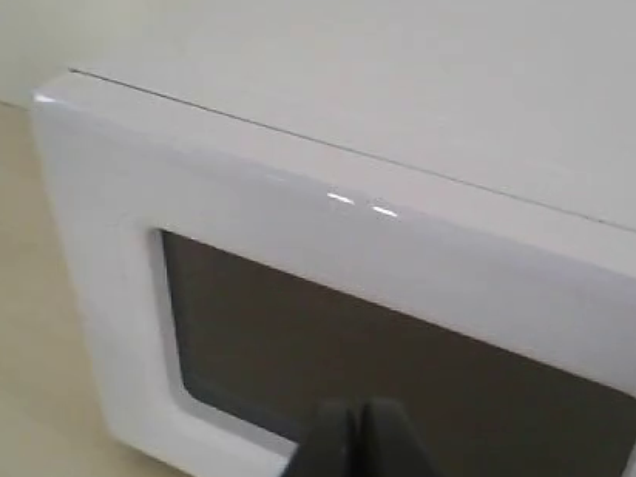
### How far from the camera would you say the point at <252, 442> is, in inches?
16.4 in.

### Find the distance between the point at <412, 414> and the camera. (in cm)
34.4 cm.

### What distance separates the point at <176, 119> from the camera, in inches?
13.1 in.

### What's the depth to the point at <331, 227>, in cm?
30.0 cm.

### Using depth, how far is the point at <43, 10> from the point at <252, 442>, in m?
0.525 m.

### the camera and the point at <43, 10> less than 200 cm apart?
Yes.

